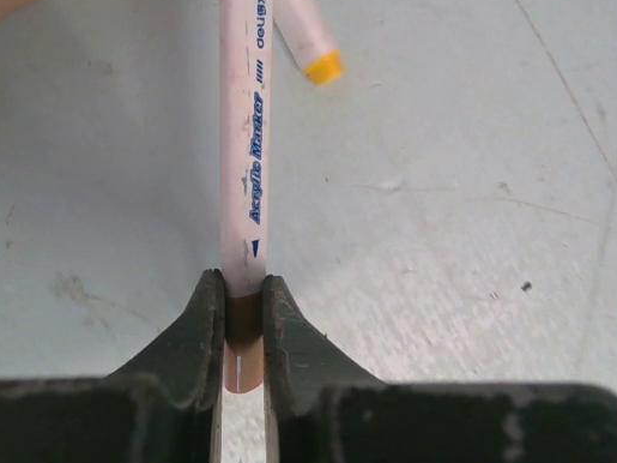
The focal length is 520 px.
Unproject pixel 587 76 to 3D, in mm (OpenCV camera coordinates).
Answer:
(89, -50, 172)

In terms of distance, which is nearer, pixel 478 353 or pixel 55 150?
pixel 55 150

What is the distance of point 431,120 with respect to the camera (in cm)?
16.8

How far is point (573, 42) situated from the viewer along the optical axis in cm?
17.0

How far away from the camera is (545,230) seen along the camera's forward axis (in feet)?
0.588

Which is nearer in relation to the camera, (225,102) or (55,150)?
(225,102)

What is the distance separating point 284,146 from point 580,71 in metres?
0.098

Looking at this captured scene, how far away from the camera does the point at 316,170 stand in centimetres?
16.5

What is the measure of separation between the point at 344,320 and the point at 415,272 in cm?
2.8

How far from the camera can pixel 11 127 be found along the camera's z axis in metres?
0.150

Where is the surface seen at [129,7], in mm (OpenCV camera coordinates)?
(-54, -68, 149)

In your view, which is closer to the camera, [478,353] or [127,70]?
[127,70]

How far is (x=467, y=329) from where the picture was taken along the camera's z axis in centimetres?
18.2

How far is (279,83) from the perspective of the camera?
0.523 ft

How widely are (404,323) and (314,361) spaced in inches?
3.91

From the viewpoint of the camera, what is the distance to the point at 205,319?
0.104 metres

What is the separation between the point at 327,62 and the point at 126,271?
9.0 centimetres

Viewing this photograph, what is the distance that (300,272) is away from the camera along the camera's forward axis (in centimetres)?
17.0

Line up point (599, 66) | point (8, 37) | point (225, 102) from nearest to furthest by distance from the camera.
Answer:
point (225, 102) → point (8, 37) → point (599, 66)

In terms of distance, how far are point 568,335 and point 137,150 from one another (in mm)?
158

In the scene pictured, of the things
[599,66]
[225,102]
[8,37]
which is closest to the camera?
[225,102]

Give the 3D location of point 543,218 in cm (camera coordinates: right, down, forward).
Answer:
(7.7, -0.4, 17.9)
